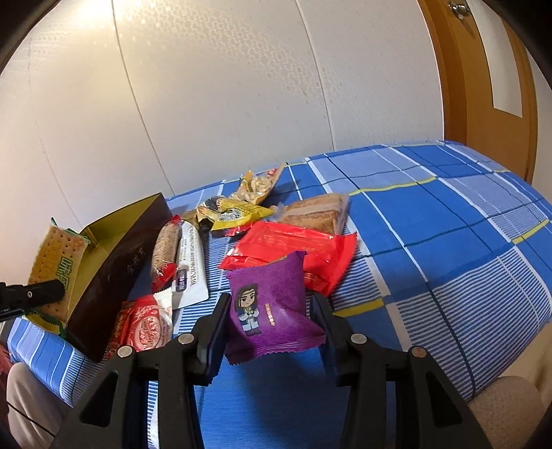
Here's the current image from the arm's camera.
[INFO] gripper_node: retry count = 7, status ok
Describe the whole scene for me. A black gripper holds a shiny packet above a table with a blue and white striped cover. More packets in various colours lie in a loose pile behind it, and a dark open container with a yellowish inside stands on the left. Another black gripper at the left edge holds a packet by the container, and there are wooden-framed chairs and a pale wall around the table.
Is the purple snack packet near 269,307 in front of the spot at 153,288, as seen from the camera? yep
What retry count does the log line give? 7 retries
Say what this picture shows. It shows a robot gripper holding up a packet over a striped table scattered with other packets, next to an open container.
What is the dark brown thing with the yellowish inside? It is an open box or bin.
